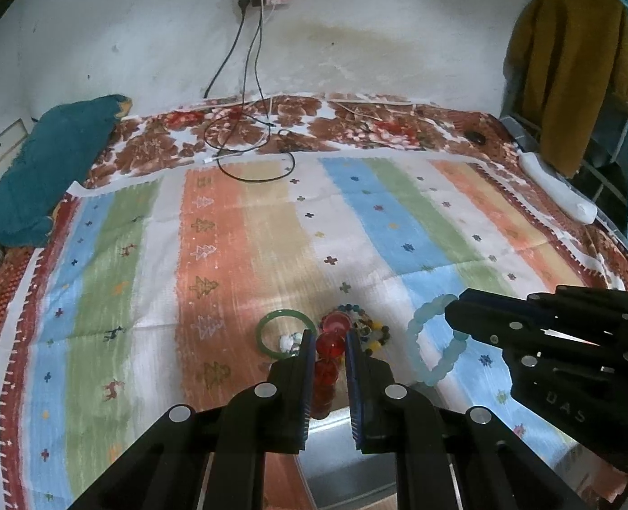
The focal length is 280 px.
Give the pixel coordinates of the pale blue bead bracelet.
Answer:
(433, 339)

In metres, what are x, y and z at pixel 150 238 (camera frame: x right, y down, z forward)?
(-0.282, -0.031, 0.418)

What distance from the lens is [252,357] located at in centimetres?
29.8

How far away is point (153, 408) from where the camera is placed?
9.15 inches

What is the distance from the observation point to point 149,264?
37.9cm

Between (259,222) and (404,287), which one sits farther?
(259,222)

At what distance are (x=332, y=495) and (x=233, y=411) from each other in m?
0.229

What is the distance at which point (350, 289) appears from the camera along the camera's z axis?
380 mm

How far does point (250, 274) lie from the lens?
387 mm

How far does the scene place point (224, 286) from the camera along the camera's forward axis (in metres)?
0.367

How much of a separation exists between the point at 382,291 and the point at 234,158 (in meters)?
0.474

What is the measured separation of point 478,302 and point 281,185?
1.571ft

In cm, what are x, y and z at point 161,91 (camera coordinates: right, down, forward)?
(-52.1, -55.9, 71.9)

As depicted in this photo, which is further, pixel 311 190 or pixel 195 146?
pixel 195 146

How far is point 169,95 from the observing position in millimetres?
740

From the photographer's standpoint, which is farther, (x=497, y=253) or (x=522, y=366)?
(x=497, y=253)

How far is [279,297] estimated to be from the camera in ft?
1.190

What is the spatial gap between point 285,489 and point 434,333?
26.6 centimetres
